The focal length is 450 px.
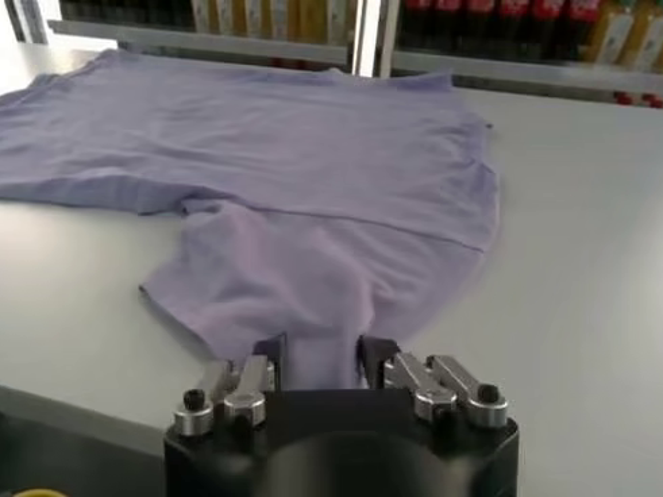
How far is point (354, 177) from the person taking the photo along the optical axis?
37.8 centimetres

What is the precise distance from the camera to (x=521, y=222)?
13.39 inches

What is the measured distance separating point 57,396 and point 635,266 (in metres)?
0.35

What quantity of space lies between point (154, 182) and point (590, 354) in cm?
30.6

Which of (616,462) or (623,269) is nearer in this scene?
(616,462)

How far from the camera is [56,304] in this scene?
0.25 m

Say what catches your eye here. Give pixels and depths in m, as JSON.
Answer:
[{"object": "T-shirt", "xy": [285, 162], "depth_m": 0.392}]

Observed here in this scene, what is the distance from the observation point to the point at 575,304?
0.904 ft

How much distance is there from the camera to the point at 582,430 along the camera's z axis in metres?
0.21

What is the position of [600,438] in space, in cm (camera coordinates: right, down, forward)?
(12.4, 8.7, 20.8)

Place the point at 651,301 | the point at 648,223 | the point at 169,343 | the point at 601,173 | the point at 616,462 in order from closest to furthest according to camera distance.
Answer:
the point at 616,462
the point at 169,343
the point at 651,301
the point at 648,223
the point at 601,173

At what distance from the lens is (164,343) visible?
0.24 meters

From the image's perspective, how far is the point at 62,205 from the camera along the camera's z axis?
32.9 cm

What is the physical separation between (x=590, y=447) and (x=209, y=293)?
0.674 ft

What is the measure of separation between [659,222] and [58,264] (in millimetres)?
433

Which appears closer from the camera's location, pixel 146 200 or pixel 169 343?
pixel 169 343

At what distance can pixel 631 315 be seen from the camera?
271mm

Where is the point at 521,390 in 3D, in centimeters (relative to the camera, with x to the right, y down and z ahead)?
(9.5, 7.1, 22.6)
